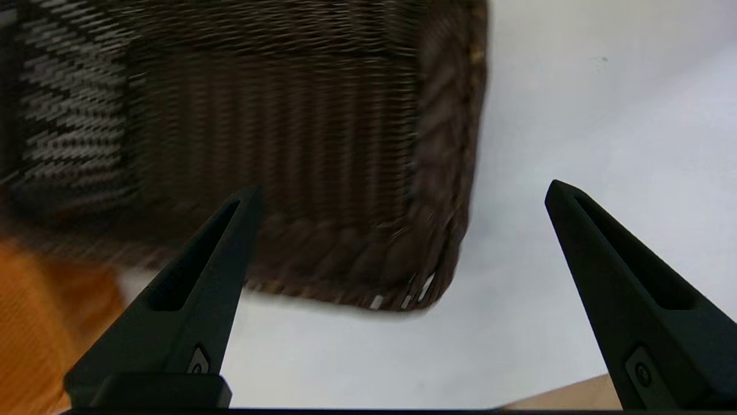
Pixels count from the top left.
Q: For this image, determine the depth of the spot at (297, 395). [centimeters]
A: 32
Q: How far is the spot at (555, 104) from where the picture was taken in centimeters?
A: 27
Q: What's the camera's distance to the spot at (131, 321) in centimeters?
A: 7
Q: Find the real distance, not the image one, between the spot at (131, 321) and the spot at (577, 322). [centimeters]
A: 30
Q: Camera distance of the spot at (390, 368) in centimeters?
A: 31
